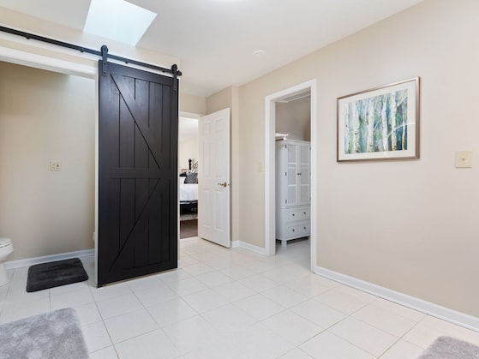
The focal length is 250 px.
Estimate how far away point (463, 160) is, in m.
1.84
